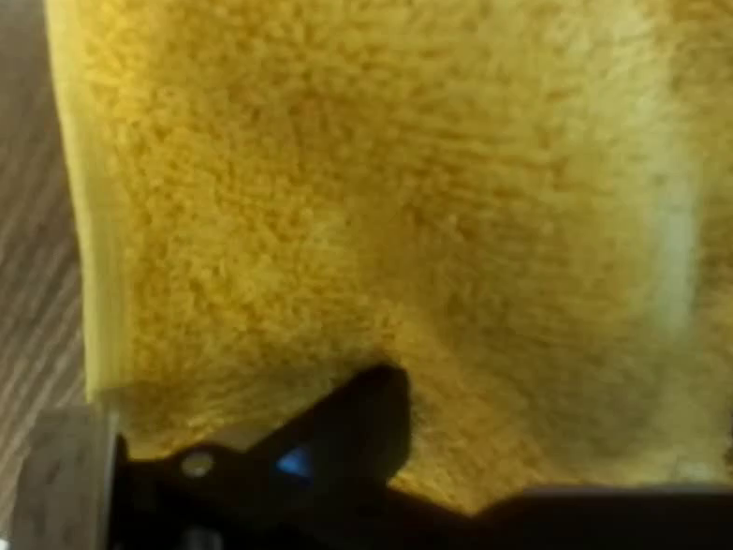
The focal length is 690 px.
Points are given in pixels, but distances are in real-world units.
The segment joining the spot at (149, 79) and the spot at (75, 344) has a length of 6.1 cm.
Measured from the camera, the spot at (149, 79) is 11.7 cm away.
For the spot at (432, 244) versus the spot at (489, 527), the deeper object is the spot at (432, 244).
